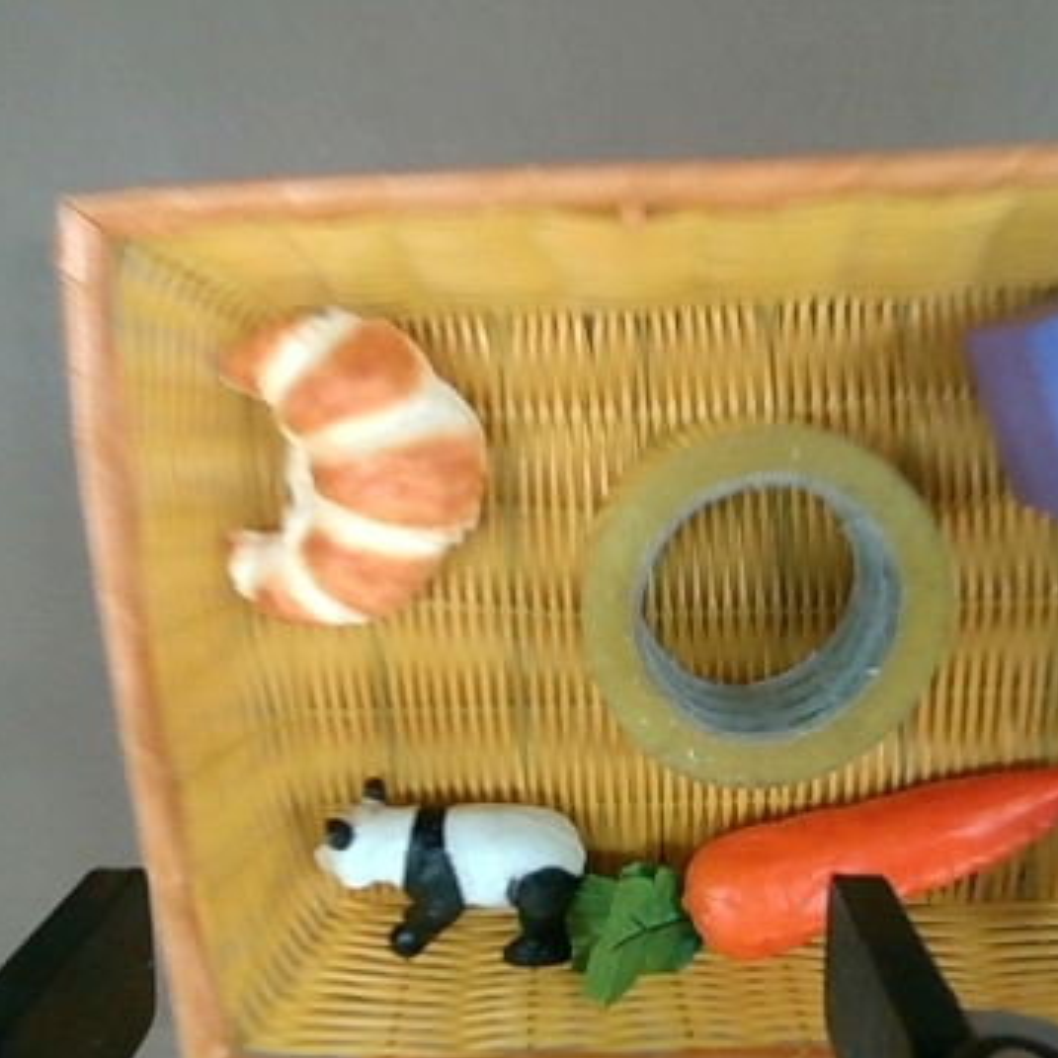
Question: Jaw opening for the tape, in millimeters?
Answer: 111 millimetres.

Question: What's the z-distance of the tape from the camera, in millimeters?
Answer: 357 millimetres.

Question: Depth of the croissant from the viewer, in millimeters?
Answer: 341 millimetres.

